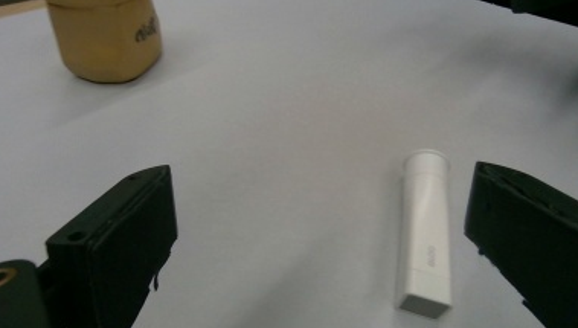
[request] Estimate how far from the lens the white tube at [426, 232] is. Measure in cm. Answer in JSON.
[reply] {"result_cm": 15.9}
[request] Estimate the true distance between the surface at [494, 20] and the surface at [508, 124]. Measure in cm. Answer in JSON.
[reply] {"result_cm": 21.8}
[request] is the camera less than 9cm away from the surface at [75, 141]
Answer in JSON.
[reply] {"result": false}
